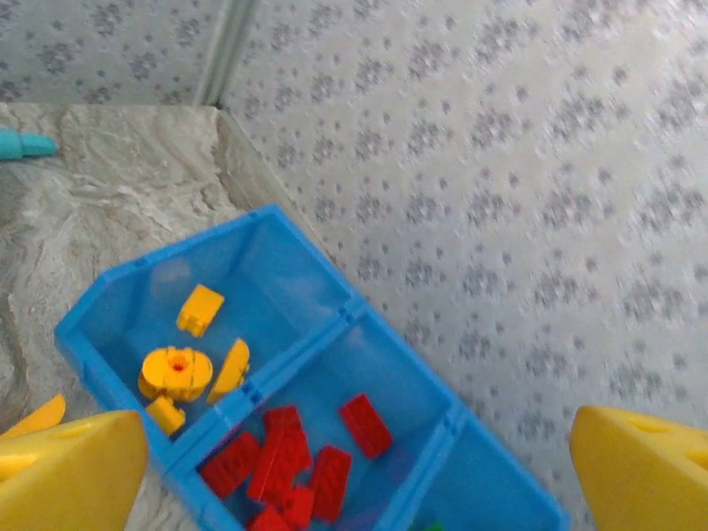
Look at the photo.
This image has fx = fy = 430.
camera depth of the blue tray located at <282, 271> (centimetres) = 51.4
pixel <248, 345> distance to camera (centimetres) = 49.4
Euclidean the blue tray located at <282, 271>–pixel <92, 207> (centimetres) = 23.7
